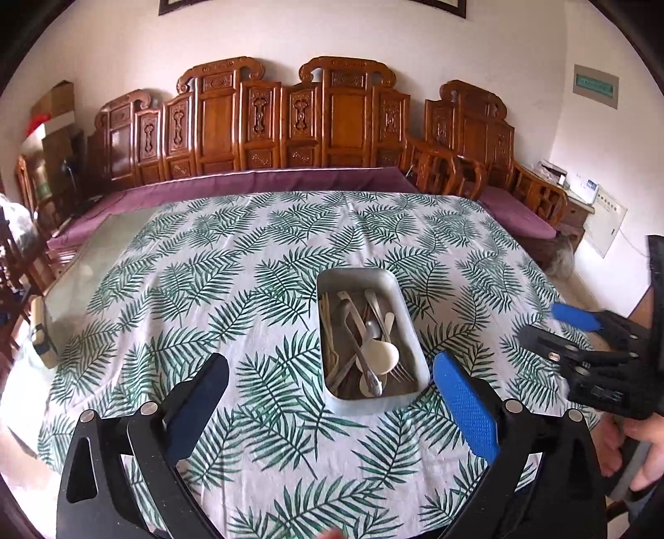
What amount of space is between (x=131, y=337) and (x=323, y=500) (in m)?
0.375

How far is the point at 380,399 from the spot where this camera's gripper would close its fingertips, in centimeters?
15.1

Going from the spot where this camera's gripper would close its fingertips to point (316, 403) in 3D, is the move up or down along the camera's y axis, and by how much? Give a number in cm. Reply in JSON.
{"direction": "down", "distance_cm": 11.3}

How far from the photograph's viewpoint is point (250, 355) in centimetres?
33.1

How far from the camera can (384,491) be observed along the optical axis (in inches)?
8.07

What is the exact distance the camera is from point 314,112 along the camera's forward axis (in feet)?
3.680

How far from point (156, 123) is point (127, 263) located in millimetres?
1167

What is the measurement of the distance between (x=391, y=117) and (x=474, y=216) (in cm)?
83.6

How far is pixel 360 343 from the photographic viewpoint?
0.344 meters

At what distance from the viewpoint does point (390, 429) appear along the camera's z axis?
10.37 inches

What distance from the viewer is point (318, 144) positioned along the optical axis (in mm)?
1206

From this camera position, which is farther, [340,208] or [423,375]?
[340,208]

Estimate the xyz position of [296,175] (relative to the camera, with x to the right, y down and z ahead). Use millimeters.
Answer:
(-166, -512, 1139)

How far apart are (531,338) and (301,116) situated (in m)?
1.376

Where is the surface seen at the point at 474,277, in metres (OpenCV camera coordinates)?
(0.302, -0.011, 0.483)

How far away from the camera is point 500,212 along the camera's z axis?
38.10 inches

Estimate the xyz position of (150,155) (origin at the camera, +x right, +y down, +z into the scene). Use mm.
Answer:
(-1070, -752, 1089)

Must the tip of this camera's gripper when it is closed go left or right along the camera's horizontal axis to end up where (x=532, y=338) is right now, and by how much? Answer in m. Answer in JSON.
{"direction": "right", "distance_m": 0.143}

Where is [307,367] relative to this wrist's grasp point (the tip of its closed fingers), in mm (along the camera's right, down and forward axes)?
(-32, 78, 193)

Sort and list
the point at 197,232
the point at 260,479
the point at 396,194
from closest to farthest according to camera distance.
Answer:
1. the point at 260,479
2. the point at 197,232
3. the point at 396,194

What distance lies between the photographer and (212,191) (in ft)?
3.301

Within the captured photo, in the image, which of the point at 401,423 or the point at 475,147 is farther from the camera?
the point at 475,147

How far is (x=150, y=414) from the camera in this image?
0.209 ft

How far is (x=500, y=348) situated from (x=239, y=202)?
2.353 ft

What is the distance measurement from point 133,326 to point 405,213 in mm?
692

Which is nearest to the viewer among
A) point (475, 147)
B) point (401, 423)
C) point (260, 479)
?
point (260, 479)

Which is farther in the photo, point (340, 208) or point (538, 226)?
point (538, 226)
